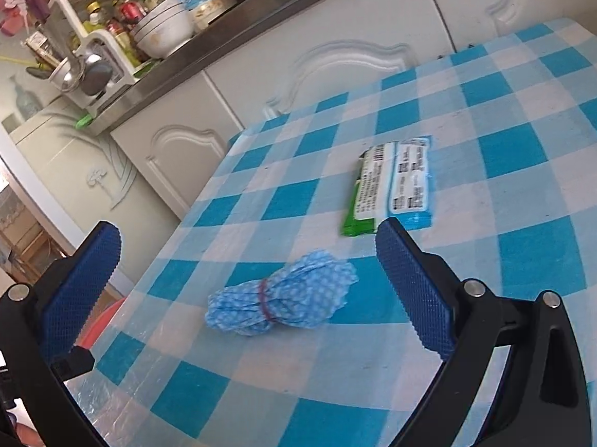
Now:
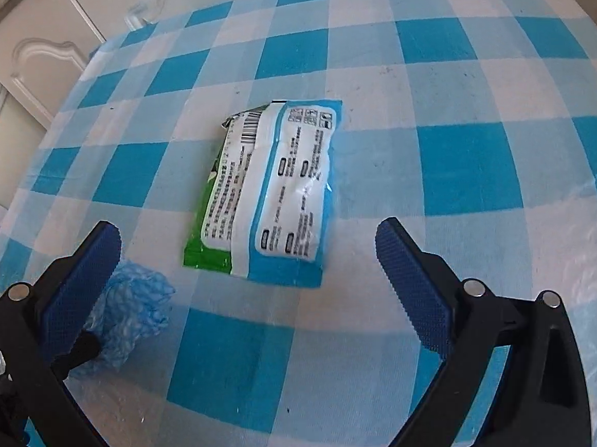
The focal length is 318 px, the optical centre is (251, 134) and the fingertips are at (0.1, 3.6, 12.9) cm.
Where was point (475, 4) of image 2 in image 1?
[512, 58]
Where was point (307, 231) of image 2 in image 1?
[420, 195]
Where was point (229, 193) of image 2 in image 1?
[370, 187]
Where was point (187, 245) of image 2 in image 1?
[344, 224]
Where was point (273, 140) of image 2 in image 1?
[393, 155]
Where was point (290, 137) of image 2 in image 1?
[403, 152]
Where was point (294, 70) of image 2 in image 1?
[400, 125]
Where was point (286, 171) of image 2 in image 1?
[403, 169]
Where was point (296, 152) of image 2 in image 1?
[407, 160]
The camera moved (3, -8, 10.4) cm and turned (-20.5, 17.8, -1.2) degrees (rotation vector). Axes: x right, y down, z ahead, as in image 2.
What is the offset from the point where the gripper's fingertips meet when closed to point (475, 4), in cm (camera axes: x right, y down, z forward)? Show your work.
Match in image 1: (512, 58)
Lens distortion: too large to triangulate
Estimated depth ≈ 20.8 cm
Right of the camera ≈ 19.6 cm
Down from the camera ≈ -11.4 cm
From the fingertips = (right, down, depth) - fingertips = (19.6, -11.4, 20.8) - (0.1, 3.6, 12.9) = (19.5, -15.0, 7.9) cm
Between the fingers? no
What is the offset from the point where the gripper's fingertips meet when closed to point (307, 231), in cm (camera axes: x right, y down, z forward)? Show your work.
Match in image 1: (420, 195)
Lens distortion: large, but it mostly cancels out here
With the camera's turn undone = (420, 195) rotated by (20.5, -17.8, 1.2) degrees = (307, 81)
Parallax in y = 81 - 231 = -150 px
Pixels from centre = 81 - 134 = -53 px
Depth = (focal length · move down - pixels from centre · move ahead) / parallax = (318 · (-8) - (-53) · 10.4) / (-150) = (-2544 - (-551.2)) / (-150) = -1992.8 / (-150) = 13.3 cm
Right of the camera ≈ 2.5 cm
Down from the camera ≈ 4.3 cm
From the fingertips = (right, down, depth) - fingertips = (2.5, 4.3, 13.3) - (0.1, 3.6, 12.9) = (2.4, 0.7, 0.4) cm
Between the fingers? maybe
